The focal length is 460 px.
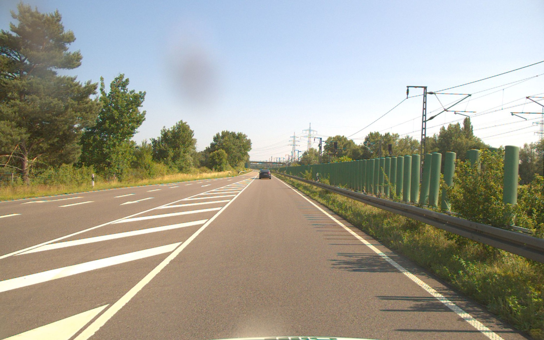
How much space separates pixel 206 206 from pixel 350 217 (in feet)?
21.6

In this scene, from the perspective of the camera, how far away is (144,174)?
1891 inches

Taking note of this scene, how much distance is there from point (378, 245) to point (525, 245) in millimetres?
3509

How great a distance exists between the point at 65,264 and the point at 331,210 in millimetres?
11407

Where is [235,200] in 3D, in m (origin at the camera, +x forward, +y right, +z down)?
(22.27, -2.00, 1.53)

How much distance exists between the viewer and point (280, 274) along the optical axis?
268 inches

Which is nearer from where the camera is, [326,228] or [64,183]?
[326,228]

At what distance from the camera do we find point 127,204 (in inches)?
745

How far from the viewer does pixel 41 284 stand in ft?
19.6

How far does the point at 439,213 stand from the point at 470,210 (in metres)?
1.64

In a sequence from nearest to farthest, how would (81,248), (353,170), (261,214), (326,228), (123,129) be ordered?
(81,248) → (326,228) → (261,214) → (353,170) → (123,129)

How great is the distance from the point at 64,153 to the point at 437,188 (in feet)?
95.4

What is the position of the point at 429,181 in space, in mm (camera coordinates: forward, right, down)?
(11106, 3704, 332)

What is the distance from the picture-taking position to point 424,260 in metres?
7.64

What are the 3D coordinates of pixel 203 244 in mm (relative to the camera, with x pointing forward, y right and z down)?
(9287, -1491, 1501)

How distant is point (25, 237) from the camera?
9973 mm

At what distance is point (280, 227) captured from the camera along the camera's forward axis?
12225 millimetres

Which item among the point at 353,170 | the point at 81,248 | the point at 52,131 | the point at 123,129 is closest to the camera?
the point at 81,248

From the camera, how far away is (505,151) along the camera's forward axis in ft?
24.3

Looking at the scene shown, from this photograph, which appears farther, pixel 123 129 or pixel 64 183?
pixel 123 129

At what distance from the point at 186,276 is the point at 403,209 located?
276 inches

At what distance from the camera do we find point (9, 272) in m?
6.73

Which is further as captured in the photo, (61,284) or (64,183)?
(64,183)
